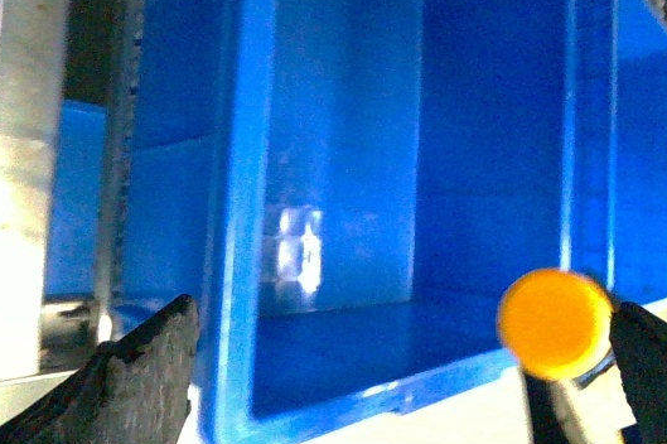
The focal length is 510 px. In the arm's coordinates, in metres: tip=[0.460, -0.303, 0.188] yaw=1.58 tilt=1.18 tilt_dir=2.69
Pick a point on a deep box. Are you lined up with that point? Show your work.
Deep box: pixel (329, 144)
Going straight down, the gripper lands at: (1, 381)
Offset right in the image ≈ 0.196 m
Offset up in the image ≈ 0.223 m
Image right, in the arm's axes = (cos(yaw), sin(yaw)) = (cos(1.58), sin(1.58)) = (-0.009, 1.000)
Image up, in the arm's axes = (-sin(yaw), cos(yaw)) = (-1.000, -0.009)
Move = offset right × image right + offset up × image up = 0.196 × (-0.009, 1.000) + 0.223 × (-1.000, -0.009) = (-0.225, 0.194) m
Goal = tip + move = (0.460, -0.303) + (-0.225, 0.194) = (0.235, -0.109) m
Distance to move = √((-0.225)² + 0.194²) = 0.297 m
Lined up (within 0.02 m)? 0.297 ≥ 0.02, so no
